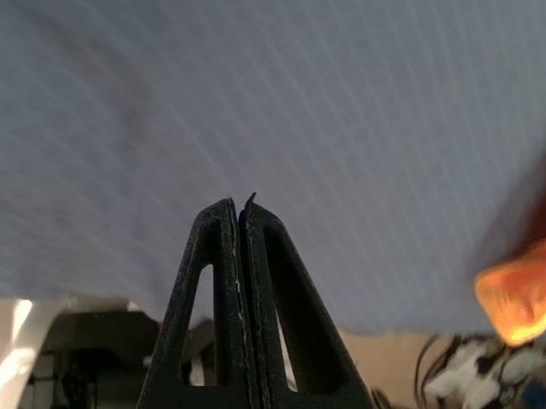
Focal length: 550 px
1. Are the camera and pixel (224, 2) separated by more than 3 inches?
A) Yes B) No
A) Yes
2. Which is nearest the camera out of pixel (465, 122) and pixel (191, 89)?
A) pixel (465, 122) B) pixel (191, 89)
B) pixel (191, 89)
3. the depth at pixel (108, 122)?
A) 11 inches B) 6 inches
B) 6 inches
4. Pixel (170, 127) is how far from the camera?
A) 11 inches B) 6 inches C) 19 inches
B) 6 inches
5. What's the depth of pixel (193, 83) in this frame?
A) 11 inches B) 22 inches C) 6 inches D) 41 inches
C) 6 inches
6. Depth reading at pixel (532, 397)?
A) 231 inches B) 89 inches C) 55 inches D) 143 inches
C) 55 inches
